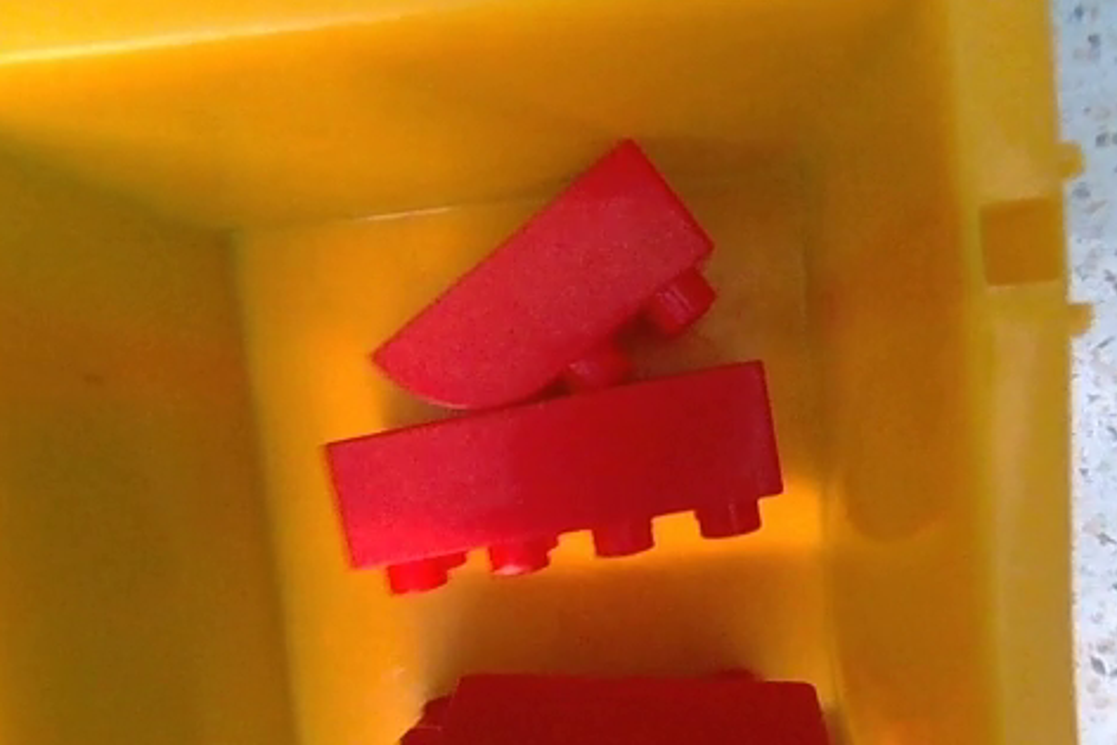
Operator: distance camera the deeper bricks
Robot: Approx. 13.1 cm
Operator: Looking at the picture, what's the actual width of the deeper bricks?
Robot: Approx. 1.9 cm
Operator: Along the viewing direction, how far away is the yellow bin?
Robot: Approx. 11.2 cm
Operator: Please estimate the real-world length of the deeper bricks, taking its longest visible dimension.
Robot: Approx. 6.2 cm
